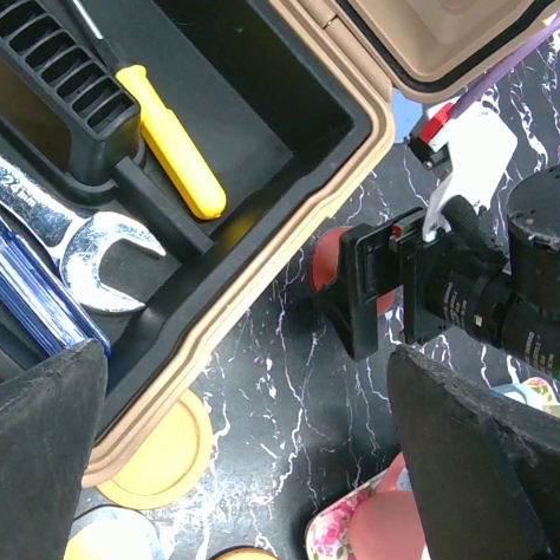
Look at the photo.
**With x increasing rightward, is the step dx from the image centre to the tan toolbox seen at <414, 46> positive?
(A) no
(B) yes**
(B)

**Starting from the centre of the picture, which direction leads toward the tan toolbox seen at <414, 46>, left or right?
(A) left
(B) right**
(B)

